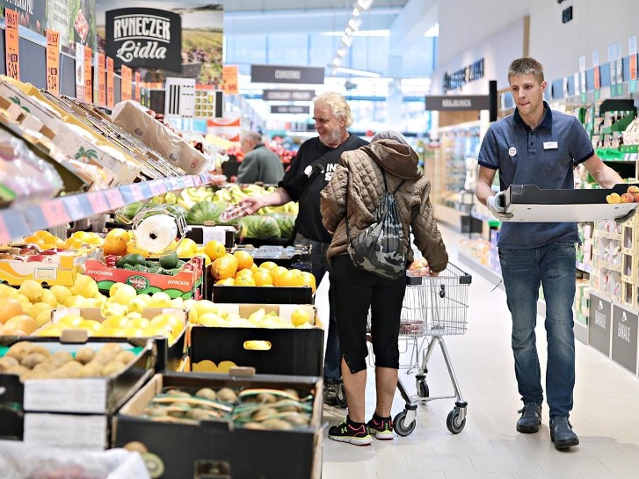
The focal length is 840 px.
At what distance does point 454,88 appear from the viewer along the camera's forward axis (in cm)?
1744

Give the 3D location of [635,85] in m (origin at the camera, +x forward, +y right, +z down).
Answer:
(6.19, 2.33, -1.13)

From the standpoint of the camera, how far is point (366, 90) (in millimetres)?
36135

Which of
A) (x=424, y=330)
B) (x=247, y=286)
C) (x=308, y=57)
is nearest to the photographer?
(x=247, y=286)

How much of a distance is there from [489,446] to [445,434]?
0.28 meters

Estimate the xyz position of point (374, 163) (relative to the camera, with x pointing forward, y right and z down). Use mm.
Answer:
(4154, 274, -379)

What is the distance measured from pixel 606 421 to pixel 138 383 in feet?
11.6

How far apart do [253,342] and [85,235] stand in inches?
86.7

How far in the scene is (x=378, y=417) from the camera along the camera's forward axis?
4.50 m

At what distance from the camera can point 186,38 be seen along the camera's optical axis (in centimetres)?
955

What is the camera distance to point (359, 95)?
36415mm

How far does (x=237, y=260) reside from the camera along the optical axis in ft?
15.0

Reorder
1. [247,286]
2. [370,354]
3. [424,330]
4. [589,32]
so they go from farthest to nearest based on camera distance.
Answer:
[589,32] > [370,354] > [424,330] > [247,286]

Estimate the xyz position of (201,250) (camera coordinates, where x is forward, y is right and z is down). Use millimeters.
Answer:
(4747, -668, 60)

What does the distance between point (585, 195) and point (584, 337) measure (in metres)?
3.21

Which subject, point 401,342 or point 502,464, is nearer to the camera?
point 502,464

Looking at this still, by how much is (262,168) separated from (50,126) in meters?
7.84

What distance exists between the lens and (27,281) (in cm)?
342

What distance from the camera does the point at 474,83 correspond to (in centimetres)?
1504

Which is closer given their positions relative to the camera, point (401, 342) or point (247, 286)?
point (247, 286)

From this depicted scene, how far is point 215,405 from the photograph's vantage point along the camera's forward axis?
6.85 ft

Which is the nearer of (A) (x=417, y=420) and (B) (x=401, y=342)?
(A) (x=417, y=420)

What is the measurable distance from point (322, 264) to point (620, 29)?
4135 mm
